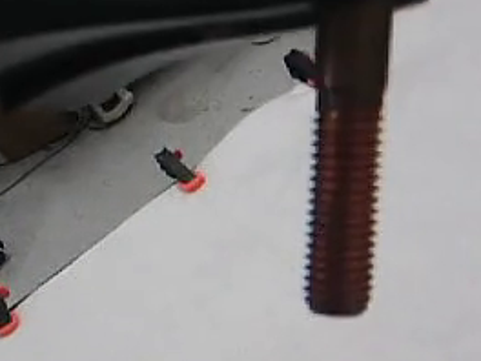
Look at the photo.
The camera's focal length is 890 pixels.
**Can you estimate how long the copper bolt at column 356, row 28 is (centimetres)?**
3.9 centimetres.

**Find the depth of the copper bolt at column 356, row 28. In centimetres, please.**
The copper bolt at column 356, row 28 sits about 10.4 centimetres away.

